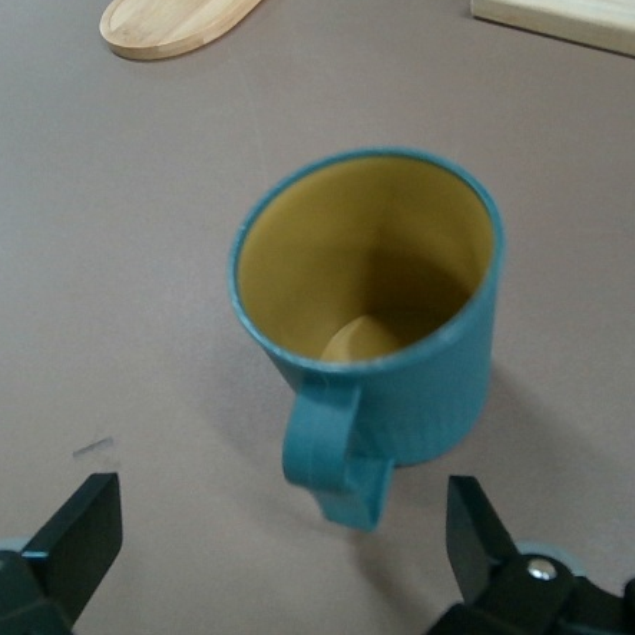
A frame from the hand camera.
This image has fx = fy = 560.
Is the claim 'the teal cup is nearer the camera than the handle' false? Answer: yes
If the teal cup and the handle were slid sideways until both sat on one line of sight from the camera, which would block the view of the other, the handle or the teal cup? Answer: the handle
With y measured upward from the image's bottom edge, is the y of the handle less than the y of the teal cup? Answer: yes
